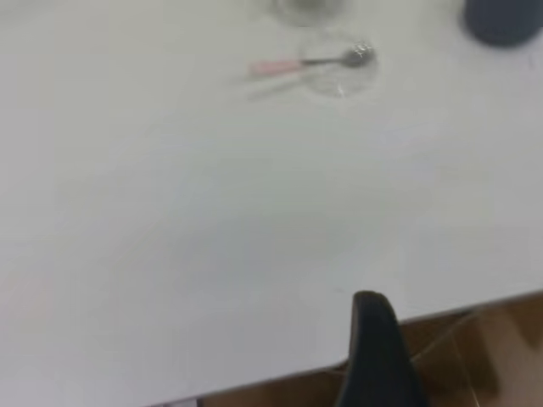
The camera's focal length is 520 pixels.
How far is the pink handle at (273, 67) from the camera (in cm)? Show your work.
Actual size: about 5.8 cm
Endpoints: (249, 69), (302, 66)
Size in the image = sqrt((302 - 249)^2 + (69 - 66)^2) = 53 px
Depth = focal length * actual size / size in the image = 520 * 5.8 / 53 = 56.9 cm
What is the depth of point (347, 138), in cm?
53.8
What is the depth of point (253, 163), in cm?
52.9
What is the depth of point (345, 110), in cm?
55.2
